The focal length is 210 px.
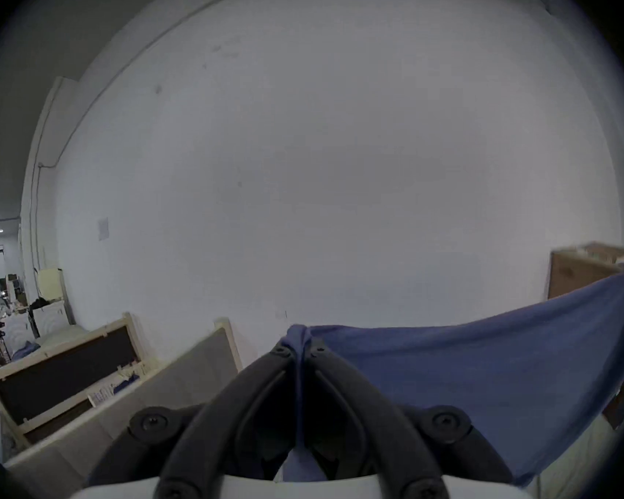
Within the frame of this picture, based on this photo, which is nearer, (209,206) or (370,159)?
(370,159)

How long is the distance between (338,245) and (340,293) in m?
0.169

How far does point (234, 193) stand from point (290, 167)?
9.52 inches

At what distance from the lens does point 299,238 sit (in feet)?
2.391

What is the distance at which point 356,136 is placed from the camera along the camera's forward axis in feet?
2.140

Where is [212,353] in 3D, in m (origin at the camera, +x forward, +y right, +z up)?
(0.685, -0.383, -0.405)

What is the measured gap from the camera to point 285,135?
2.301 ft

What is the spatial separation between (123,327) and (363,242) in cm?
148.2

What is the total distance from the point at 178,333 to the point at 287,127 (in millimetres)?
1128

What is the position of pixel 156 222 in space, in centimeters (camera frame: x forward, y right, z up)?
(87.1, -80.0, 14.2)

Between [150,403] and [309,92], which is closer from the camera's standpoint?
[150,403]

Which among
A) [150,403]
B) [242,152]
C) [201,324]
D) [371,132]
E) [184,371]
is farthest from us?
[201,324]

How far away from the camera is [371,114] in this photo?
63.1 centimetres

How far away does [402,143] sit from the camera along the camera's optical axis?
0.623 meters

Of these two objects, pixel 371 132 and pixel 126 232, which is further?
pixel 126 232

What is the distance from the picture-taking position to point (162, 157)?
83.1 cm

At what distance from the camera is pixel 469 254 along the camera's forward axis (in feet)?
2.006

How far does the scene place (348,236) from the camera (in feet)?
2.278

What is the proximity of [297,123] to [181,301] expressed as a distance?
0.957 metres

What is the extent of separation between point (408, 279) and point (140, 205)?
4.440ft

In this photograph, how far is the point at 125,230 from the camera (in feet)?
3.091

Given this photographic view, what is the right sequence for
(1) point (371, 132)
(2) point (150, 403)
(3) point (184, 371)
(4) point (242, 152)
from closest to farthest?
(2) point (150, 403), (3) point (184, 371), (1) point (371, 132), (4) point (242, 152)

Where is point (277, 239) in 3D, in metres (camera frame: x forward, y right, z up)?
(0.745, -0.125, 0.038)
